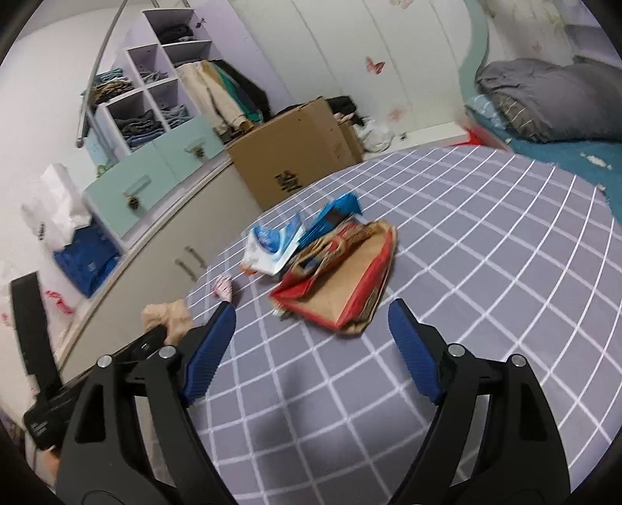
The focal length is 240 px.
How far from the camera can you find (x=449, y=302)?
149 millimetres

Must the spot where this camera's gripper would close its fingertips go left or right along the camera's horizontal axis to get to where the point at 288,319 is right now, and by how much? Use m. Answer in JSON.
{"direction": "left", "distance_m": 0.023}

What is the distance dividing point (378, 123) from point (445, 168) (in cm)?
122.2

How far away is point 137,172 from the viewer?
730mm

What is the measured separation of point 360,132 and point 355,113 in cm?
22.3

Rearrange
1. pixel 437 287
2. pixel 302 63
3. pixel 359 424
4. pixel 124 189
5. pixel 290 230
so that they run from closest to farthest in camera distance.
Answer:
1. pixel 359 424
2. pixel 437 287
3. pixel 290 230
4. pixel 124 189
5. pixel 302 63

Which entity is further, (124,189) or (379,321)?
(124,189)

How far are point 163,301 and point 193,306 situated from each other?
0.52 m

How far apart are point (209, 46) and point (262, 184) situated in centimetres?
120.2

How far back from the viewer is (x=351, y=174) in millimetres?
398

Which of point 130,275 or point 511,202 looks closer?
point 511,202

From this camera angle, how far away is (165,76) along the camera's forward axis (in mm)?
887

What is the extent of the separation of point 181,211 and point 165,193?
0.481 ft

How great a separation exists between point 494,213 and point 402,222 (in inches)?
3.98

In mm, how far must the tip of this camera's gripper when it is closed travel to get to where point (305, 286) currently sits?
41

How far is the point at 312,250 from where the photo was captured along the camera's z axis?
185mm

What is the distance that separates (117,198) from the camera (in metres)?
0.65

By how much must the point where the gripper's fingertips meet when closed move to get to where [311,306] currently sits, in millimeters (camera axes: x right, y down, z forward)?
(-1, 11, 40)

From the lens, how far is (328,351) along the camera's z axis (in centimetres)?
16.8

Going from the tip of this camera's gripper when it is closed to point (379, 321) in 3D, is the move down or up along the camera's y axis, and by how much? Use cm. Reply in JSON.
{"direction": "down", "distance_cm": 2.4}

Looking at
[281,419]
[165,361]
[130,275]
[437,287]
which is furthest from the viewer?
[130,275]

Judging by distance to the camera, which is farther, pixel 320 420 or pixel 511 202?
pixel 511 202

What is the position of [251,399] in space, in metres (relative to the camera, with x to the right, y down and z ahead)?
(-0.049, 0.128, 0.157)

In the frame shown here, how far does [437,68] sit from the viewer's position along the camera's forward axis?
1.02 meters

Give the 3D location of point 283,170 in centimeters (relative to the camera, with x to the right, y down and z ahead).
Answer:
(-12.3, -30.6, 101.7)

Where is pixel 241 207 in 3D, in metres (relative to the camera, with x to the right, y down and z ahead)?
(-0.333, -0.157, 1.094)

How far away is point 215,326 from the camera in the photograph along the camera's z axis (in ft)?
0.29
